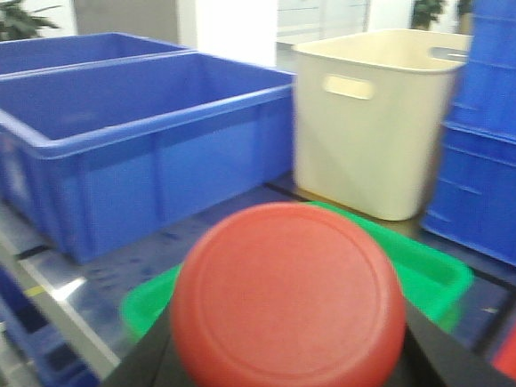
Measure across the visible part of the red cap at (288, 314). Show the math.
Real span: about 4.1 cm
Edge pixels: (171, 314), (405, 314)
Span in pixels = 405 - 171 = 234 px
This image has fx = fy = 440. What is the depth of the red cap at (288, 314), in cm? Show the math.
Depth = focal length * real span / span in pixels = 440 * 4.1 / 234 = 7.7 cm
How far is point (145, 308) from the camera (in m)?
0.472
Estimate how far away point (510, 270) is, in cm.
56.7
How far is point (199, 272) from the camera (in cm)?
7.6
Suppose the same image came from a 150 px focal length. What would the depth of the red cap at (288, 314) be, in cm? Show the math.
Depth = focal length * real span / span in pixels = 150 * 4.1 / 234 = 2.6 cm
